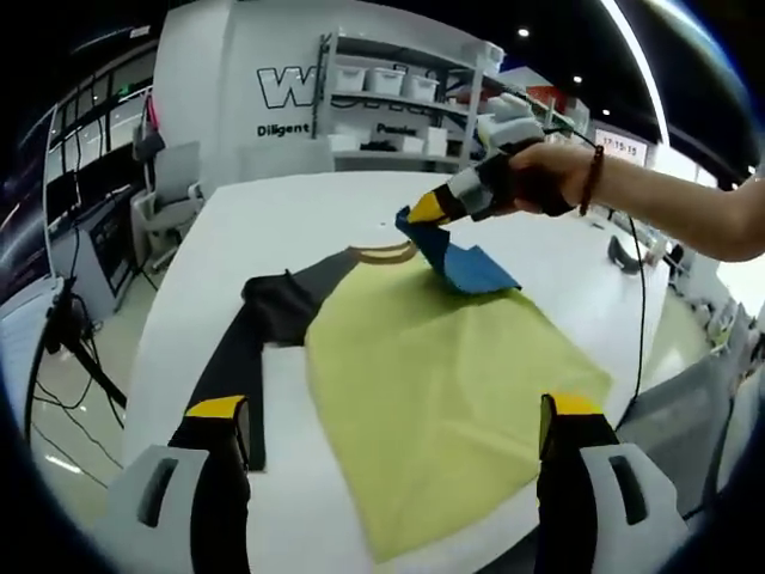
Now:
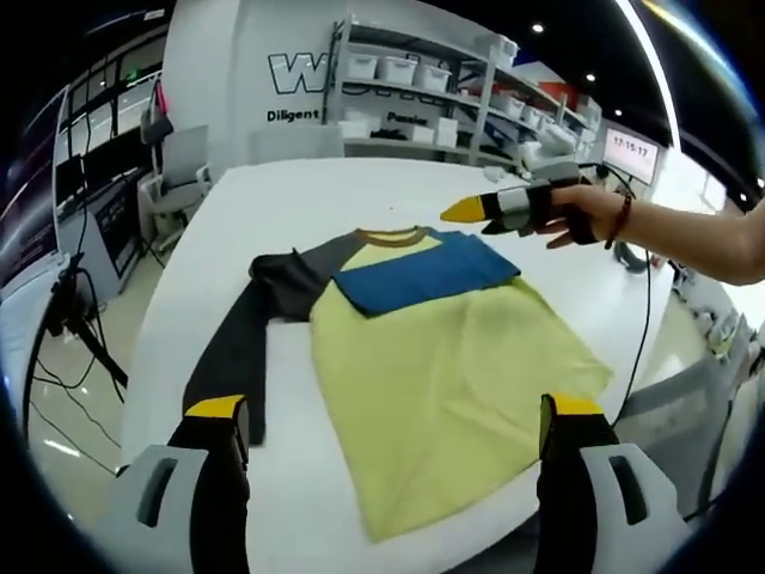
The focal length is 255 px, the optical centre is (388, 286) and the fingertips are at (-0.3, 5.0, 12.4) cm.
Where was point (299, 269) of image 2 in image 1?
[292, 291]
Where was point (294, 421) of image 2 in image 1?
[293, 445]
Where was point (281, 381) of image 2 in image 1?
[279, 406]
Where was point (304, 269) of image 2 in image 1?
[297, 291]
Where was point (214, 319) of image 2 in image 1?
[210, 343]
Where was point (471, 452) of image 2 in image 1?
[472, 470]
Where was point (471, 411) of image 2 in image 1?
[471, 430]
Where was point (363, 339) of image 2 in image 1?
[359, 359]
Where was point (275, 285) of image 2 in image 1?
[268, 308]
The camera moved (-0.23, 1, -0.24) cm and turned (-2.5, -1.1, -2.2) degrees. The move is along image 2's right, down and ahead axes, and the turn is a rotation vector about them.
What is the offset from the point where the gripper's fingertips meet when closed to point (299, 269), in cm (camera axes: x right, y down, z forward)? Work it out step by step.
Same point in image 1: (292, 291)
Lens distortion: small
Without the rotation = (292, 291) rotated by (2.5, 1.1, 2.2) degrees = (298, 276)
Shift in y = 276 − 269 = 7 px, too small to triangulate
Depth by eye ≈ 34.1 cm
Right of the camera ≈ -12.5 cm
Down from the camera ≈ -2.4 cm
From the fingertips = (right, down, depth) − fingertips = (-12.5, -2.4, 34.1) − (-0.3, 5.0, 12.4) = (-12.2, -7.4, 21.7) cm
Would the fingertips close on that exact spot? no
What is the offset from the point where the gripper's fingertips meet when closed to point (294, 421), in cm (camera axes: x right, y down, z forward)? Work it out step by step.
Same point in image 1: (293, 445)
Lens distortion: too large to triangulate
Depth by eye ≈ 19.3 cm
Right of the camera ≈ -8.4 cm
Down from the camera ≈ 12.0 cm
From the fingertips = (right, down, depth) − fingertips = (-8.4, 12.0, 19.3) − (-0.3, 5.0, 12.4) = (-8.1, 7.0, 6.9) cm
Would the fingertips close on that exact spot? no
